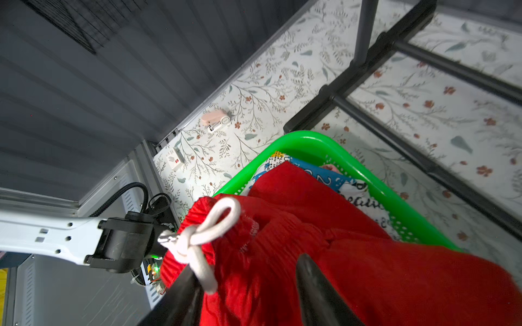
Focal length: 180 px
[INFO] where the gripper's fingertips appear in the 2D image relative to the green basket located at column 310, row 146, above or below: below
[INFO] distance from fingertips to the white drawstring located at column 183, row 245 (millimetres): 38
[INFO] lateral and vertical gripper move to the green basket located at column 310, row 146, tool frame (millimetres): right by 88, down by 22
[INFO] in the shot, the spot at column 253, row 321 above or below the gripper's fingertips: below
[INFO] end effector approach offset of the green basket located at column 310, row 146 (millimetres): 202
